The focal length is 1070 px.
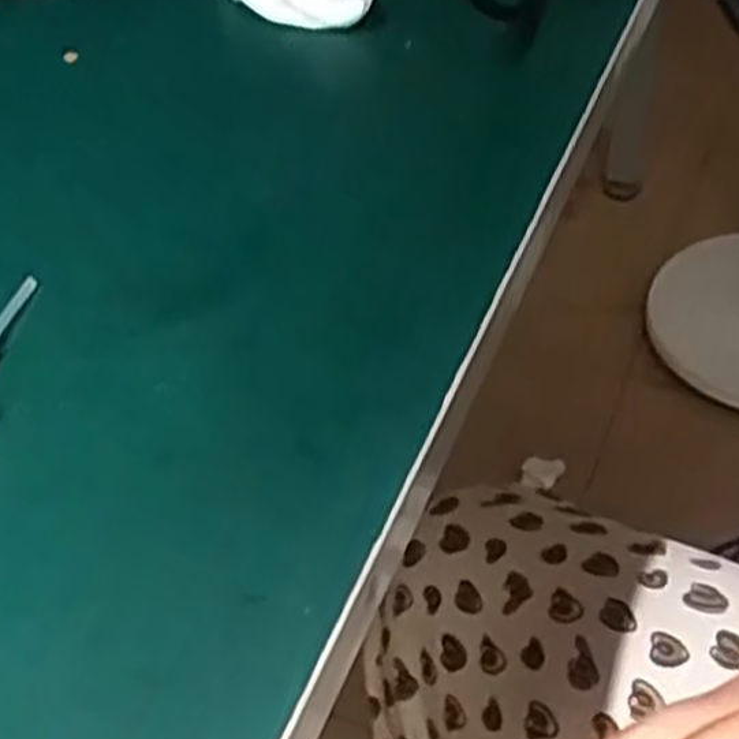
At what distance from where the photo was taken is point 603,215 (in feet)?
4.31

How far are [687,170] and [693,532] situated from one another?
1.377 feet

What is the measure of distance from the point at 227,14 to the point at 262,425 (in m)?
0.21

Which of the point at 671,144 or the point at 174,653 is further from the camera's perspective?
the point at 671,144

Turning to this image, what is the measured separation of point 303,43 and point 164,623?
0.25 metres

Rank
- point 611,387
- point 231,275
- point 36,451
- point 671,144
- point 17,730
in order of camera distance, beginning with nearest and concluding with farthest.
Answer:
point 17,730 < point 36,451 < point 231,275 < point 611,387 < point 671,144

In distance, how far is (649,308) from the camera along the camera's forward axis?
1.12 meters

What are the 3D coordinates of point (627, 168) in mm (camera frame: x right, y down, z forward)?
(300, -233, 1236)

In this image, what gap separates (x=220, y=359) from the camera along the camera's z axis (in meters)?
0.30

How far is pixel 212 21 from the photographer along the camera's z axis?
42.1 cm

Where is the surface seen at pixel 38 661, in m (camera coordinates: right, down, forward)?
(-0.073, 0.065, 0.239)

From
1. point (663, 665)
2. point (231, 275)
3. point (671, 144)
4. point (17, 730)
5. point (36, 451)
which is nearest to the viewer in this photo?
point (17, 730)

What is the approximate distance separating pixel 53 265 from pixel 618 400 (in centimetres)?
81.7

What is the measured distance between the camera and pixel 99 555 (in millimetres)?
259

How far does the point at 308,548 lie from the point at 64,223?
0.15 meters

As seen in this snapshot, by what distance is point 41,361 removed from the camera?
0.31 meters

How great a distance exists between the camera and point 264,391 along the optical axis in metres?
0.29

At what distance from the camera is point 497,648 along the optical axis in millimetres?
509

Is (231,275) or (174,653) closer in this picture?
(174,653)

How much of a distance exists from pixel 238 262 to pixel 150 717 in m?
0.14

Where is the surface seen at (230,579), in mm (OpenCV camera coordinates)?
(-33, 49, 250)

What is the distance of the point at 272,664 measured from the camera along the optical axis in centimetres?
23.6

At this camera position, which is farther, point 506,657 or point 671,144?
point 671,144
